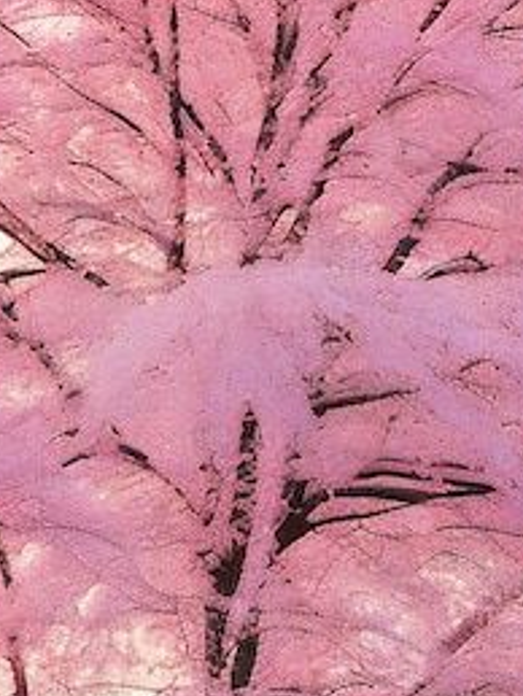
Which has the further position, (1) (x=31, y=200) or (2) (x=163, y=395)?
(1) (x=31, y=200)

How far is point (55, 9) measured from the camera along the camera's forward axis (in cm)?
1191

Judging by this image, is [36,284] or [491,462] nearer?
[491,462]

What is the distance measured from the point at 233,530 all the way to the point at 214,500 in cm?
19

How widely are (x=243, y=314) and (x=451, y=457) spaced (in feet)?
8.26

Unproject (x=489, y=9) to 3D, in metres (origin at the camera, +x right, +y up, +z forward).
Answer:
(1.19, 1.76, 10.96)

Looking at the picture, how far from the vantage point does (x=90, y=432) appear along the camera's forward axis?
9778 millimetres

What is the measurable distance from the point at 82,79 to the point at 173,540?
9.22 feet

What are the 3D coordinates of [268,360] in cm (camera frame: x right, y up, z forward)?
(3, -5, 863)

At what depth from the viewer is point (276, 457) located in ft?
32.3

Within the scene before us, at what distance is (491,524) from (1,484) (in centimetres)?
330

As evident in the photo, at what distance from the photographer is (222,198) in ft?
36.2

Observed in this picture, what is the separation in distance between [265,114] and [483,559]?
279cm

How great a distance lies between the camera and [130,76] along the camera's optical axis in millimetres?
12080

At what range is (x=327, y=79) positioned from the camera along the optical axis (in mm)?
11249

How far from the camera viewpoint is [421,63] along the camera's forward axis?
10626mm

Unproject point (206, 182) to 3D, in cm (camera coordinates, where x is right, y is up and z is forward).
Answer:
(-30, 91, 1146)

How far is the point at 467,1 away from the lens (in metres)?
11.0

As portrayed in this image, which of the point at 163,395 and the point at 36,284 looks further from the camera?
the point at 36,284

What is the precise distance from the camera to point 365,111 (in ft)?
36.5

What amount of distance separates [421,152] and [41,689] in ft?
11.6
